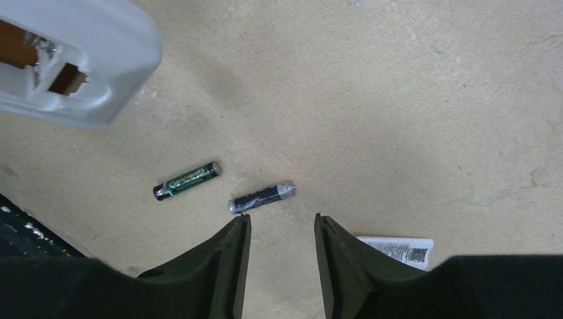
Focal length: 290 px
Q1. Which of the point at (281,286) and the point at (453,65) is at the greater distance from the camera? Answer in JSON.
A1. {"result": "point at (281,286)"}

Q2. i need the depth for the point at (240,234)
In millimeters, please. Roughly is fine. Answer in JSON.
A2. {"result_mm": 110}

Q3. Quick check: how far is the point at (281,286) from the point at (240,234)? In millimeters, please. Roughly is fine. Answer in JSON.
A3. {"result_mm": 115}

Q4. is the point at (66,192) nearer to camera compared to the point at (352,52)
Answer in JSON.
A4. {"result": false}

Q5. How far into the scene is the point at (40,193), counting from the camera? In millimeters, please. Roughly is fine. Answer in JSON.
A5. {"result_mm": 187}

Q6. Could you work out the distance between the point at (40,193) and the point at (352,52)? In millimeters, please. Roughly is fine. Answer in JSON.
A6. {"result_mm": 216}

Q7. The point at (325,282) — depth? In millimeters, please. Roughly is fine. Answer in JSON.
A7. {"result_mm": 108}

